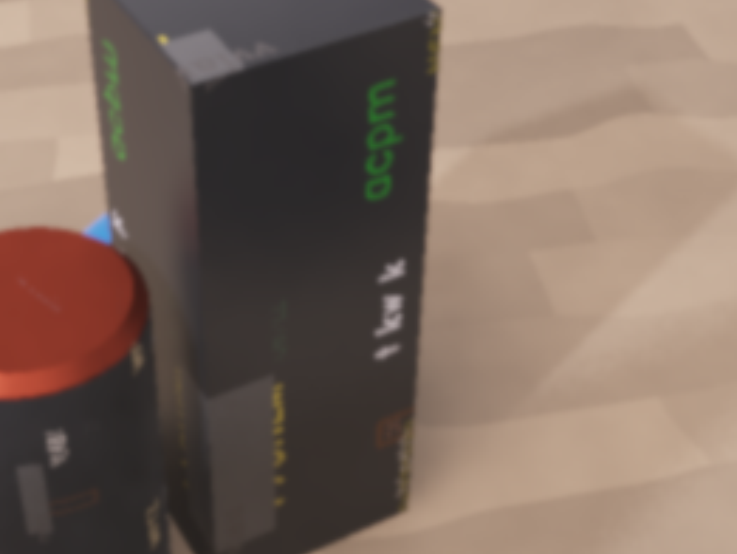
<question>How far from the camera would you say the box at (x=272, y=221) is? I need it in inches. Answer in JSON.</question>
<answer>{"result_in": 14.9}</answer>
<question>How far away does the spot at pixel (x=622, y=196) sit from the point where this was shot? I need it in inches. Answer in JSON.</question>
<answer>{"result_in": 24.6}</answer>
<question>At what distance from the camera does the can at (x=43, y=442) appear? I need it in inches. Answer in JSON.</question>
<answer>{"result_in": 14.6}</answer>
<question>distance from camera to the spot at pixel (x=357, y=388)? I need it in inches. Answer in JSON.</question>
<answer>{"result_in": 17.3}</answer>
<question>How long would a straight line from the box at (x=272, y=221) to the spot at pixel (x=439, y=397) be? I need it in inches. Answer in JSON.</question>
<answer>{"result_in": 6.8}</answer>
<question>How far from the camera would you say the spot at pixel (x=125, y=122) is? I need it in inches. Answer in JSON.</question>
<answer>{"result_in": 15.4}</answer>
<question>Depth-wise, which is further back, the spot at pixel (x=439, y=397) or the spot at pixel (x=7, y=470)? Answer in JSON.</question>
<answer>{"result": "spot at pixel (x=439, y=397)"}</answer>
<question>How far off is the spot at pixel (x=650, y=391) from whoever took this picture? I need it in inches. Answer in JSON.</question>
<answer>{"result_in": 21.2}</answer>
